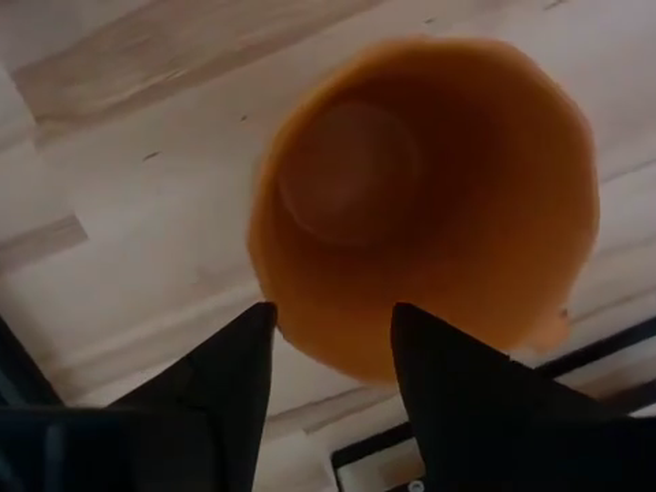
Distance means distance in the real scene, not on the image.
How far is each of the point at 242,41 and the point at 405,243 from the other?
0.345ft

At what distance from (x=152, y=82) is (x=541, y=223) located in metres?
0.150

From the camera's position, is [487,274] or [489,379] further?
[487,274]

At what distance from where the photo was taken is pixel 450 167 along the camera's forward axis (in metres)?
0.173

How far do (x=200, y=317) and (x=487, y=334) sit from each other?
0.446 feet

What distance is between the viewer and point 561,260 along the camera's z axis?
12.1 centimetres

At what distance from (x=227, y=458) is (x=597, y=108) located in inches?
8.74

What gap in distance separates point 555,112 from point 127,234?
0.168m

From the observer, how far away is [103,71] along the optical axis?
16.9 cm

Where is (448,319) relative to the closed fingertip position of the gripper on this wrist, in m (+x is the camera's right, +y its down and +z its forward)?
(0.034, 0.002, 0.028)

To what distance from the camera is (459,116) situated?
146mm

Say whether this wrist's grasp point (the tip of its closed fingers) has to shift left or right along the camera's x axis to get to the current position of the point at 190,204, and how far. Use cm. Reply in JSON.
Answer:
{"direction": "left", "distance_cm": 6.3}

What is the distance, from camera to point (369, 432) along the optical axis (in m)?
0.249

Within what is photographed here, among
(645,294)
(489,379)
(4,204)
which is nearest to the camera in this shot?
(489,379)

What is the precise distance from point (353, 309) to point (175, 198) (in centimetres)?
9.6

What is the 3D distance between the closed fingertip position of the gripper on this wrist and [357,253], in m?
0.091

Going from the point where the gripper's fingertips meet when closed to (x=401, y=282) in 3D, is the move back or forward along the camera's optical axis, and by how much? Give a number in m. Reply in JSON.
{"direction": "forward", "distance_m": 0.057}

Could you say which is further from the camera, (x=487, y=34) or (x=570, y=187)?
(x=487, y=34)

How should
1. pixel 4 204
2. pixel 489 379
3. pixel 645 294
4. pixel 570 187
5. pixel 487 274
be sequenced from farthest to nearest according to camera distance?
pixel 645 294 > pixel 4 204 > pixel 487 274 > pixel 570 187 > pixel 489 379

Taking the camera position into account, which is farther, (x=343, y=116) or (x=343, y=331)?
(x=343, y=116)

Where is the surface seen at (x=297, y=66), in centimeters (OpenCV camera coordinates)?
(-1.3, -7.4, 18.1)

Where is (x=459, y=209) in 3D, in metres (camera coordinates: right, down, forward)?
(0.048, -0.013, 0.166)

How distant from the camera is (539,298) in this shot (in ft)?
0.405

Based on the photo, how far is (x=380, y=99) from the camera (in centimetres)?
17.9

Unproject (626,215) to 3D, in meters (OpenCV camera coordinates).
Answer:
(0.149, -0.015, 0.231)

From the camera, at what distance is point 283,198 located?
0.632 ft

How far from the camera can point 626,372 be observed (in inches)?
10.42
